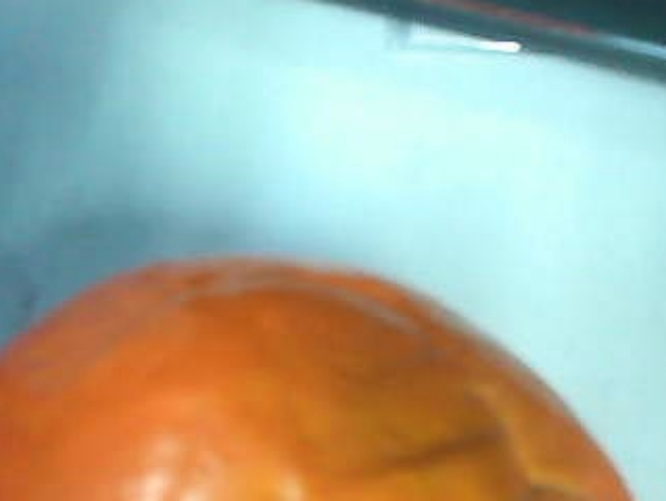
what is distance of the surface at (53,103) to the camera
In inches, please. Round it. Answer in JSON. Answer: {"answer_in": 6}
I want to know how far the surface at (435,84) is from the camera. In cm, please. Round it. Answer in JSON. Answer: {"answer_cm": 15}
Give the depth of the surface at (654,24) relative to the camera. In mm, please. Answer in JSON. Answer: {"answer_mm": 133}
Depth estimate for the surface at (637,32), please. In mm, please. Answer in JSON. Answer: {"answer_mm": 134}
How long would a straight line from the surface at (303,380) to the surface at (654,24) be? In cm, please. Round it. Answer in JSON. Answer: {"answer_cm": 8}
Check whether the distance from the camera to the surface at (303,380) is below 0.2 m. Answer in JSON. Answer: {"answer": true}
